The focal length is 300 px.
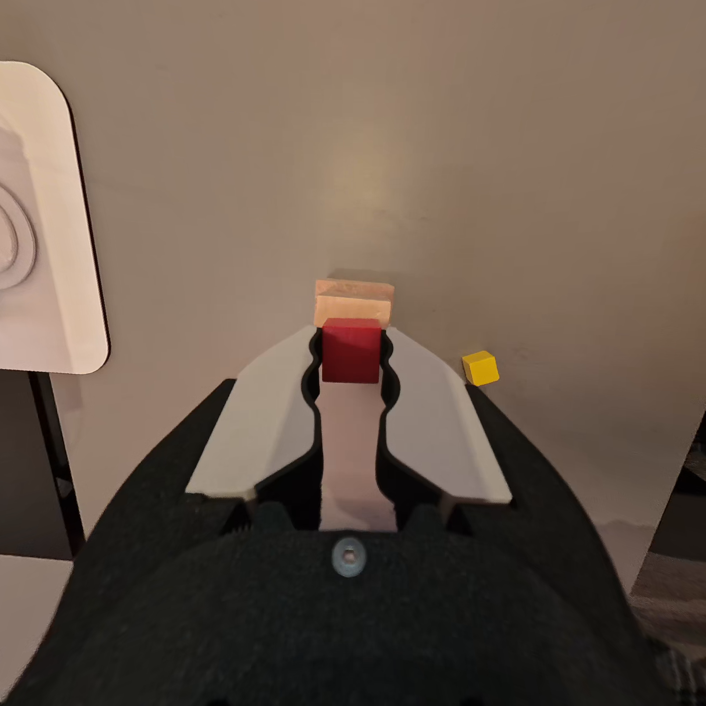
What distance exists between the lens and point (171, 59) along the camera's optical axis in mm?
202

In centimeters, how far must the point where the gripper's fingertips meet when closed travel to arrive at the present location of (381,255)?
11.2

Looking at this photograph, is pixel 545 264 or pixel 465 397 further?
pixel 545 264

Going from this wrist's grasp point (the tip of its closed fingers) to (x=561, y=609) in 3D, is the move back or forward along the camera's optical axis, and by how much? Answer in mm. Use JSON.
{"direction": "back", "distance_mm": 99}

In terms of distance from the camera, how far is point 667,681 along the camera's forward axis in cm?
30.7

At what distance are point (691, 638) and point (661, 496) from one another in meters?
2.030

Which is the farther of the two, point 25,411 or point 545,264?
point 25,411

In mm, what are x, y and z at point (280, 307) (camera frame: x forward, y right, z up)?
(245, -60, 37)

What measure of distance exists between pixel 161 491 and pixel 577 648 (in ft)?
0.245

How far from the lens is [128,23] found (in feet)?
0.648

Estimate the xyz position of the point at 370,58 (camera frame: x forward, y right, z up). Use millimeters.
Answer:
(198, 12, 197)

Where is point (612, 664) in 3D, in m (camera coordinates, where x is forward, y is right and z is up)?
(0.040, 0.035, -0.042)

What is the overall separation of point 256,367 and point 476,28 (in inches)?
10.22

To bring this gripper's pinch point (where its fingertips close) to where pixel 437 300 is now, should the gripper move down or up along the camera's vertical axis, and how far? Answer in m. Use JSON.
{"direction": "up", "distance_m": 0.032}

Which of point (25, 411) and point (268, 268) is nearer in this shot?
point (268, 268)

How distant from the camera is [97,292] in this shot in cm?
24.3

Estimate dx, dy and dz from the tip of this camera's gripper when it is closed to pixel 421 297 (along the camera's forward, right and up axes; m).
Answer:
(0.095, 0.056, 0.035)

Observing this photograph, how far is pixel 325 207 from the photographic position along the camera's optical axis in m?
0.223

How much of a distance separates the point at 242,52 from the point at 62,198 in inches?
6.71

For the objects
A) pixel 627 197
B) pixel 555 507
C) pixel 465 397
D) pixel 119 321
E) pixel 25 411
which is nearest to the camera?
pixel 555 507

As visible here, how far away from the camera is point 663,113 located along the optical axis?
0.656 ft

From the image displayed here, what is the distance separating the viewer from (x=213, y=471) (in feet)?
0.216

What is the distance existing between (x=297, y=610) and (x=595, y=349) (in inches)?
11.47

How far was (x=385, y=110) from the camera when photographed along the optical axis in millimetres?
205

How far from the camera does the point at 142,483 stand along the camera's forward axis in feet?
0.208

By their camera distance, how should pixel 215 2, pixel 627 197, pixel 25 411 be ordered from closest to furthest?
pixel 215 2 → pixel 627 197 → pixel 25 411

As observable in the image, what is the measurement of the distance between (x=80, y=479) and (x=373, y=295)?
0.352 metres
